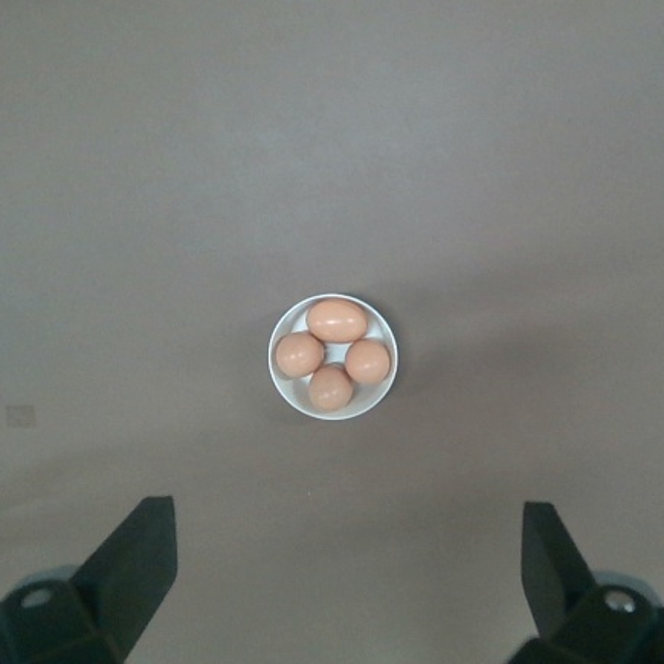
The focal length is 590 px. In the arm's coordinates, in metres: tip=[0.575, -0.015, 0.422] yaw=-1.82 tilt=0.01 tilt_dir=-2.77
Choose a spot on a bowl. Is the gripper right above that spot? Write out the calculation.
Bowl: at (293, 390)
Going straight down, the gripper lands at: (377, 312)
Offset right in the picture ≈ -0.082 m
Offset up in the picture ≈ -0.072 m
Picture right, in the arm's axes = (cos(yaw), sin(yaw)) = (cos(-1.82), sin(-1.82)) = (-0.247, -0.969)
Picture up, in the arm's axes = (-sin(yaw), cos(yaw)) = (0.969, -0.247)
Move = offset right × picture right + offset up × picture up = -0.082 × (-0.247, -0.969) + (-0.072) × (0.969, -0.247) = (-0.050, 0.097) m
Target = tip + move = (0.575, -0.015) + (-0.050, 0.097) = (0.525, 0.082) m
Length of the move = √((-0.050)² + 0.097²) = 0.109 m
Lined up (within 0.02 m)? 0.109 ≥ 0.02, so no
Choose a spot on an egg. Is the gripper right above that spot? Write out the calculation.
Egg: at (338, 321)
Going straight down, the gripper lands at: (377, 312)
Offset right in the picture ≈ -0.036 m
Offset up in the picture ≈ -0.005 m
Picture right, in the arm's axes = (cos(yaw), sin(yaw)) = (cos(-1.82), sin(-1.82)) = (-0.247, -0.969)
Picture up, in the arm's axes = (-sin(yaw), cos(yaw)) = (0.969, -0.247)
Move = offset right × picture right + offset up × picture up = -0.036 × (-0.247, -0.969) + (-0.005) × (0.969, -0.247) = (0.004, 0.036) m
Target = tip + move = (0.575, -0.015) + (0.004, 0.036) = (0.579, 0.021) m
Length of the move = √(0.004² + 0.036²) = 0.036 m
Lined up (within 0.02 m)? 0.036 ≥ 0.02, so no
